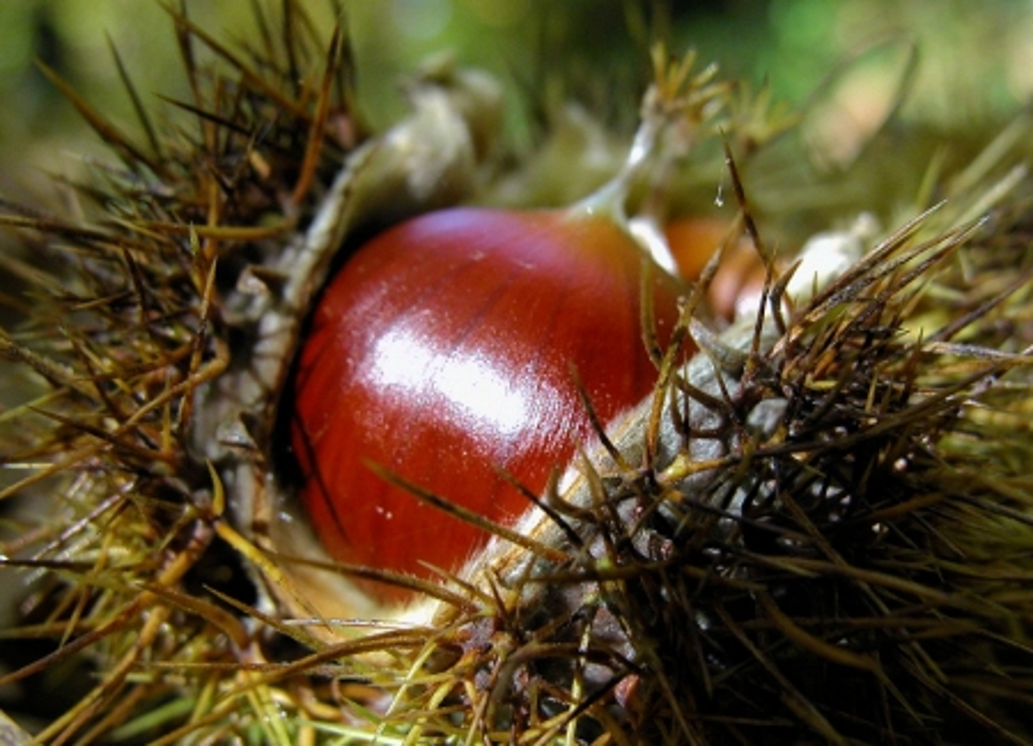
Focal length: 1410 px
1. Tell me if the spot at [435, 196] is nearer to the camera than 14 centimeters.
yes
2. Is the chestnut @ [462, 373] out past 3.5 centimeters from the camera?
yes
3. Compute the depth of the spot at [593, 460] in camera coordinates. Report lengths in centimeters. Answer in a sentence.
That's 8.0 centimeters.
